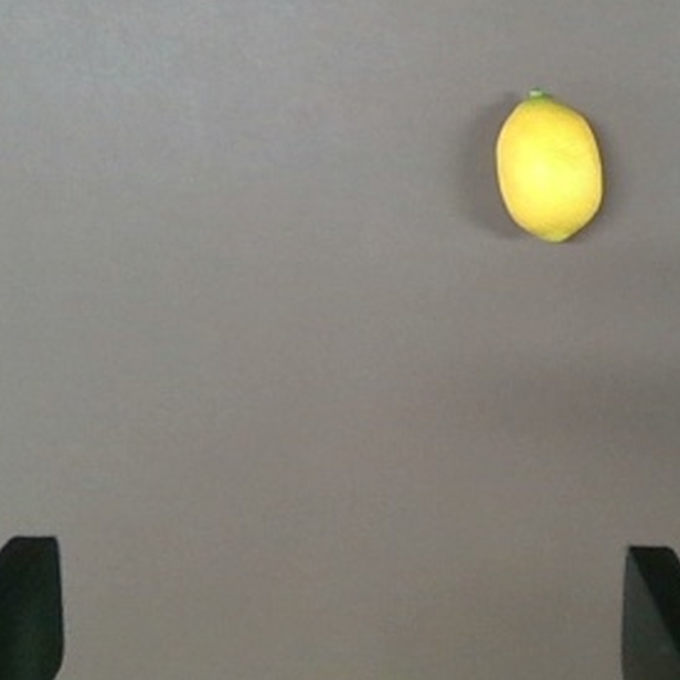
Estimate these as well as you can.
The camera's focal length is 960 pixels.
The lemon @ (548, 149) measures 6.2 centimeters across.
